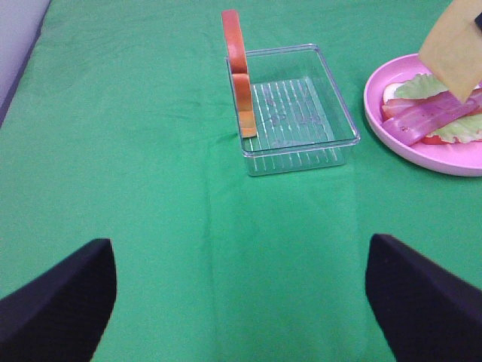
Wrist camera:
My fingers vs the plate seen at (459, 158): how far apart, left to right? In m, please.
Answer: 0.263 metres right
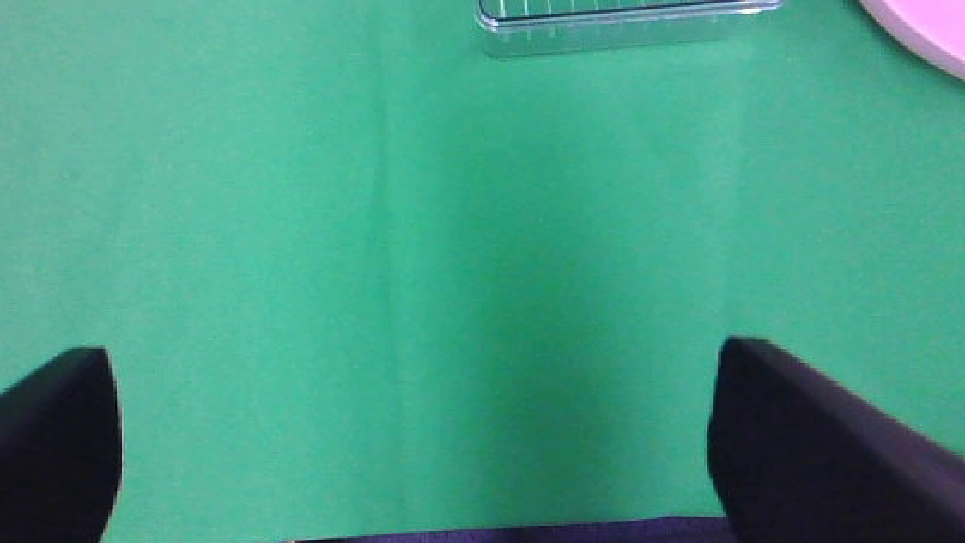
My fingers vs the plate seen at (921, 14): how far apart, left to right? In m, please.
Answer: 0.238 metres right
